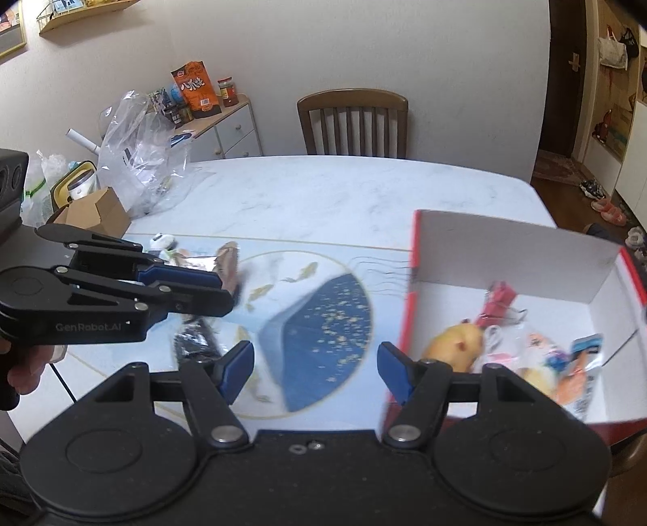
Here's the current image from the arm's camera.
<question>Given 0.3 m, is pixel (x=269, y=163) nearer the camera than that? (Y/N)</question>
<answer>N</answer>
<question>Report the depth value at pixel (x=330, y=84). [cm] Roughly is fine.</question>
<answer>105 cm</answer>
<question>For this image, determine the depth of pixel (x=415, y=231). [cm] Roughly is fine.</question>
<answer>28 cm</answer>
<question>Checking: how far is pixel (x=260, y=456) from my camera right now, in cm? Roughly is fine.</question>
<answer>5 cm</answer>
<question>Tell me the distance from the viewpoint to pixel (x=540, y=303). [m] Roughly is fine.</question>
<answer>0.31 m</answer>
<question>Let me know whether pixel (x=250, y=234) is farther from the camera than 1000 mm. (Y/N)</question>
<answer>N</answer>
